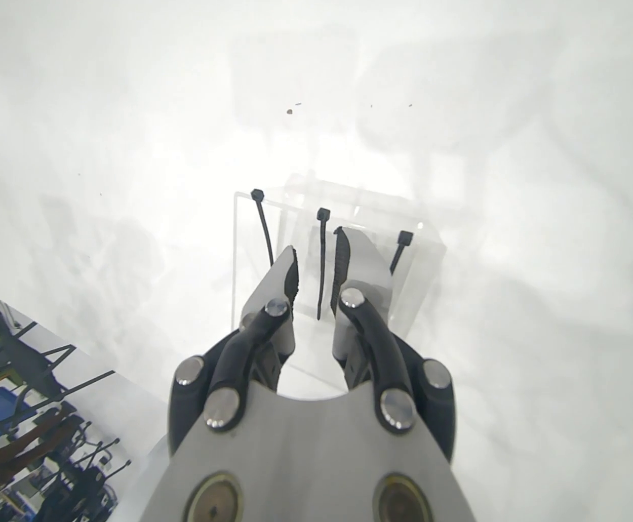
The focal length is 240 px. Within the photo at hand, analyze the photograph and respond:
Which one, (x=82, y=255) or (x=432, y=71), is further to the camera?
(x=82, y=255)

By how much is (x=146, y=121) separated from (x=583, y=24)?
22.6 cm

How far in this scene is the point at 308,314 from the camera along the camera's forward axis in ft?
0.566

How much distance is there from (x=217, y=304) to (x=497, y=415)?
0.723ft

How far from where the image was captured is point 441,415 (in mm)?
62

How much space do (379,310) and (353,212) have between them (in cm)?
6.1

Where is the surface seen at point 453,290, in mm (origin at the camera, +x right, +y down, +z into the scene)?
(78, 16, 129)

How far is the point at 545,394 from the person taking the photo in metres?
0.136

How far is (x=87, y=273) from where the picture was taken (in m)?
0.260

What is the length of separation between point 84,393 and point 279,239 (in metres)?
4.285

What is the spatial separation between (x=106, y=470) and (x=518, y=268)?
505.3 cm

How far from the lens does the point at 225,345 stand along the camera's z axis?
8.2cm

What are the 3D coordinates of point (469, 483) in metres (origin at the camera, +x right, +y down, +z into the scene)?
(0.121, 0.175, 0.183)

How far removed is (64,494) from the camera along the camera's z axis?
253.8 cm

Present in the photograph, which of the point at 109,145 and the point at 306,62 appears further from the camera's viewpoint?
the point at 109,145

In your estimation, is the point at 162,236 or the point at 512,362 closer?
the point at 512,362

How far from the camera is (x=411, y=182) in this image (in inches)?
4.49

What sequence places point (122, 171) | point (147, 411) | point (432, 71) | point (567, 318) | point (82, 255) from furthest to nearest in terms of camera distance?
point (147, 411) > point (82, 255) > point (122, 171) > point (567, 318) > point (432, 71)

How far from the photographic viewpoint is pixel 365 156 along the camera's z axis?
0.116 metres

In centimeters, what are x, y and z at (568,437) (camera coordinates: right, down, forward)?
(15.7, 10.9, 14.1)

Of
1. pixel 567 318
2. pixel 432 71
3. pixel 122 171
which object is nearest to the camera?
pixel 432 71

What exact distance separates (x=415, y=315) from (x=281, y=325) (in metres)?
0.098

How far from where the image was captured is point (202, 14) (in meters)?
0.114
